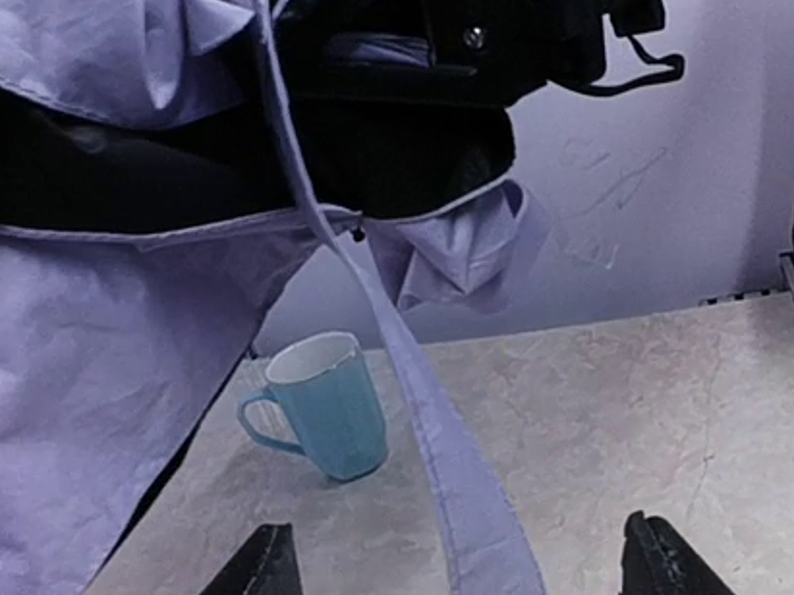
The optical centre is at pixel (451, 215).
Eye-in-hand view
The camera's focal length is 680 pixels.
[request] Describe the pale blue mug's position with the gripper's fingertips as the reference point: three values x, y, z in millimetres, camera axes x right, y down, z forward.
[reply] -104, 76, 419
[request] Estimate the black underside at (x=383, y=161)'s position minus the fingertip point, component-wise along the camera axes x right, y down, z forward, in millimetres.
[reply] -21, -67, 103
